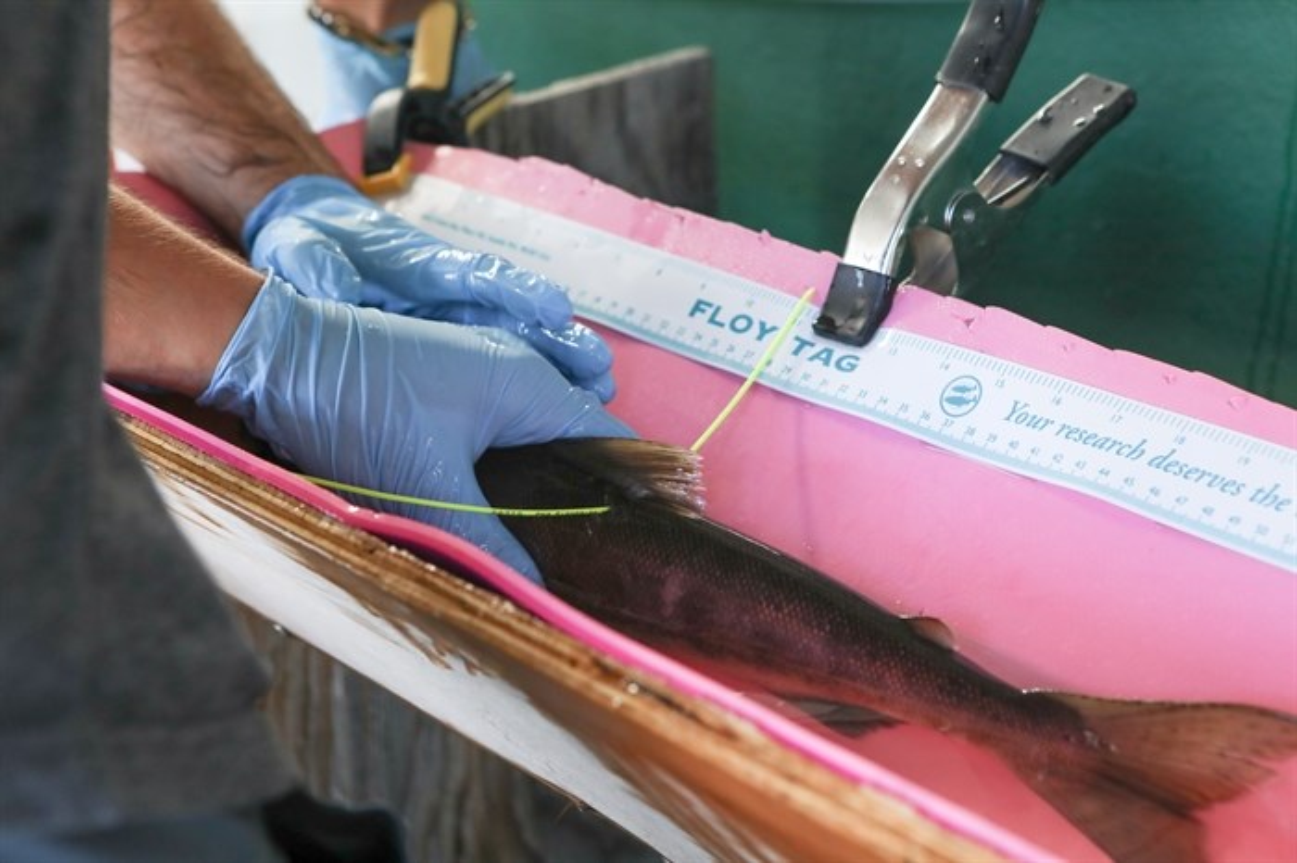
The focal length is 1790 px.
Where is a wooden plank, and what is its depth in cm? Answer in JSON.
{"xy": [623, 128], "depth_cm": 126.4}
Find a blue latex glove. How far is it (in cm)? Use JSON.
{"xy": [395, 402], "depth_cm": 75.1}
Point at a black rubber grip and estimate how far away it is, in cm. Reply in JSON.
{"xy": [1071, 125], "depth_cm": 86.7}
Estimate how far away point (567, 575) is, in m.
0.75
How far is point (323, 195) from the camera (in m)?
0.94
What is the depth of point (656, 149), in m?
1.29
